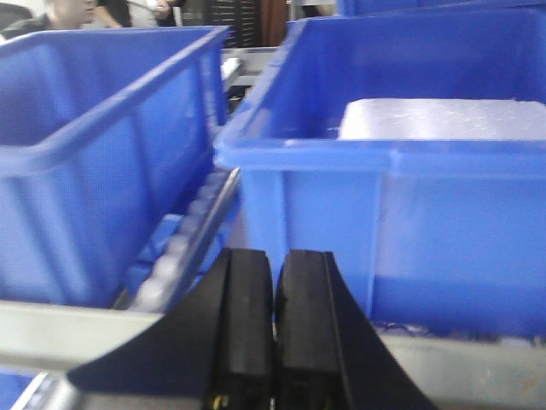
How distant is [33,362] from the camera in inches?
15.02

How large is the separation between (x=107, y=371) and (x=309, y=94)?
24.76 inches

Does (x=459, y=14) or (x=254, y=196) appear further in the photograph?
(x=459, y=14)

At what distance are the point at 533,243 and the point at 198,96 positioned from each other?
0.436 metres

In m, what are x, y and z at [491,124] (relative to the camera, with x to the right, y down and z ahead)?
(0.263, -0.071, 0.488)

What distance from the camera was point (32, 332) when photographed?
0.368m

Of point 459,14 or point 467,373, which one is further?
point 459,14

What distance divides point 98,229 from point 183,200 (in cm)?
18.9

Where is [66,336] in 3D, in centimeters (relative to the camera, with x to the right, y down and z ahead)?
(-16.9, 12.9, 36.5)

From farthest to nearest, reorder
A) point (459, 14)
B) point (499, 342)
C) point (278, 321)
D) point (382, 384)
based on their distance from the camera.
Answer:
point (459, 14) → point (499, 342) → point (278, 321) → point (382, 384)

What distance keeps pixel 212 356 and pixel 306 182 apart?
0.220 metres

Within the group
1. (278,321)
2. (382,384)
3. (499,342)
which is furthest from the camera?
(499,342)

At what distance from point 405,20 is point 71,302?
1.898 ft

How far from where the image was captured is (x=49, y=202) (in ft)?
1.046

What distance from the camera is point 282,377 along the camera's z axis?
3.04 inches

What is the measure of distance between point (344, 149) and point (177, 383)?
0.686 feet

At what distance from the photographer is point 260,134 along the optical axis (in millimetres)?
340

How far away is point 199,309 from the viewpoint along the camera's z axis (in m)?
0.085

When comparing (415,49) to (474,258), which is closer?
(474,258)

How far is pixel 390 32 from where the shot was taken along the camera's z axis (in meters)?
0.645

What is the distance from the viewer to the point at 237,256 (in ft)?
0.369

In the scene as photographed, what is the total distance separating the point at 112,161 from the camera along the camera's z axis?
0.376 m

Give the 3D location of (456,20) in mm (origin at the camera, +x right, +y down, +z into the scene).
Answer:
(283, -242, 620)
